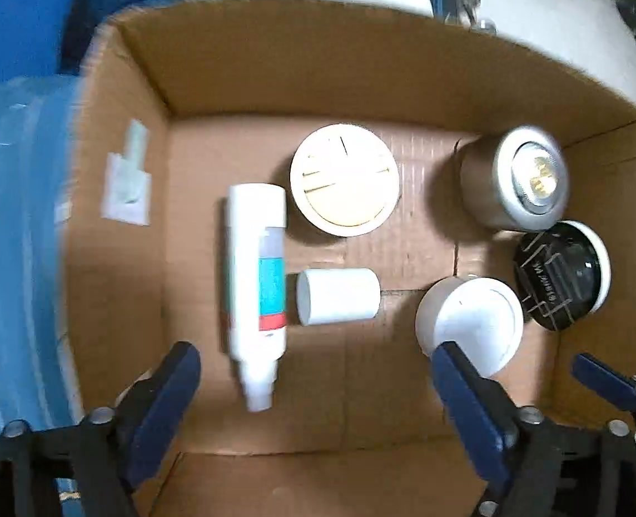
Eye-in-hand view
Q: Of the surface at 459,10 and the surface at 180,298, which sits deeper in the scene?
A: The surface at 459,10
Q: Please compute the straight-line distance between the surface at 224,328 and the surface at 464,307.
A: 15.0 cm
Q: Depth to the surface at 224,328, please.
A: 21.1 cm
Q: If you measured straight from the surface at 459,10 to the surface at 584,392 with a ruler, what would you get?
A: 125.1 cm
